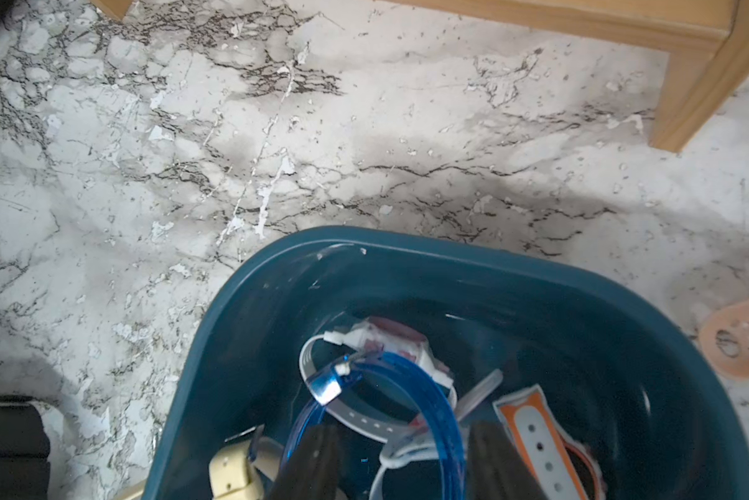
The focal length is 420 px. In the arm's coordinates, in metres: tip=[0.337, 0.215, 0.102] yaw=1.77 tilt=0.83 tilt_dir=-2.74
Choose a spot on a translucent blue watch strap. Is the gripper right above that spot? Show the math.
Translucent blue watch strap: pixel (426, 391)
Where the gripper would land: (423, 425)
Gap right in the image ≈ 0.001 m
Gap up in the image ≈ 0.010 m
Image right, in the arm's axes = (cos(yaw), sin(yaw)) = (cos(1.77), sin(1.77)) = (-0.198, 0.980)
Image up, in the arm's axes = (-sin(yaw), cos(yaw)) = (-0.980, -0.198)
Move = gap right × image right + gap up × image up = 0.001 × (-0.198, 0.980) + 0.010 × (-0.980, -0.198) = (-0.010, -0.001) m
Goal = tip + move = (0.337, 0.215) + (-0.010, -0.001) = (0.327, 0.214) m
Length of the move = √((-0.010)² + (-0.001)²) = 0.010 m
Lined up (within 0.02 m)? 0.010 < 0.02, so yes
